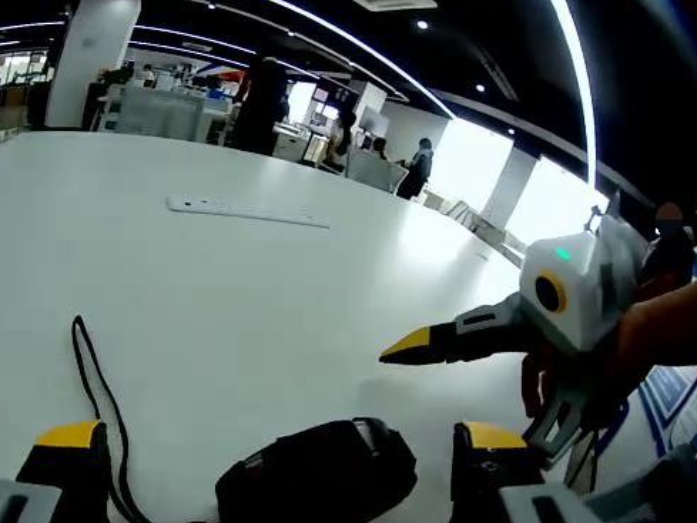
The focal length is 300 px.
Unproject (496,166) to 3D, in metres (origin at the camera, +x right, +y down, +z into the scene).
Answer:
(2.910, -1.858, 5.113)

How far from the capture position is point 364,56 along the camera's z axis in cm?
499.2

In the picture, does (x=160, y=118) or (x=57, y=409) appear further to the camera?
(x=160, y=118)

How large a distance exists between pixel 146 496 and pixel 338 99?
163.32 inches

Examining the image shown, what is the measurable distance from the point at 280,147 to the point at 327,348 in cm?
339.2

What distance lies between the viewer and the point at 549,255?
154mm

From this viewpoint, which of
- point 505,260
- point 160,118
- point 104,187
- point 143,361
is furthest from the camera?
point 505,260

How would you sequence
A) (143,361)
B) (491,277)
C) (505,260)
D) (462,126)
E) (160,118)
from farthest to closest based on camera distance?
(462,126) → (505,260) → (160,118) → (491,277) → (143,361)

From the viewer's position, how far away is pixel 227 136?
109.70 inches

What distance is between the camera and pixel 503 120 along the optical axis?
4.68 m

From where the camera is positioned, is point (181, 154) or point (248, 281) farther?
point (181, 154)

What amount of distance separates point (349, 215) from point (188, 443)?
642 millimetres

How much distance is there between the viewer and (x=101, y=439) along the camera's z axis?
6.4cm

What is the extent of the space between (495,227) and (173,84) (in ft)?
20.54

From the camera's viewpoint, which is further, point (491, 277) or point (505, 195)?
point (505, 195)

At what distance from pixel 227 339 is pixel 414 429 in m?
0.17

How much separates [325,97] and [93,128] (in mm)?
2777

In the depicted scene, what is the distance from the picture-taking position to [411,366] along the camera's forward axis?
0.981 ft

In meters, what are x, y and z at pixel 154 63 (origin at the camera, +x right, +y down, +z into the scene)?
(-3.807, -4.448, 4.405)

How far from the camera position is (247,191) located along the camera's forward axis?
1.848 ft

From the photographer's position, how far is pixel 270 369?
21.2 cm

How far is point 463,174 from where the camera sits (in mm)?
5621

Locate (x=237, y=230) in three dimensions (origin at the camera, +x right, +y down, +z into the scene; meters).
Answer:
(-0.153, -0.046, 0.398)
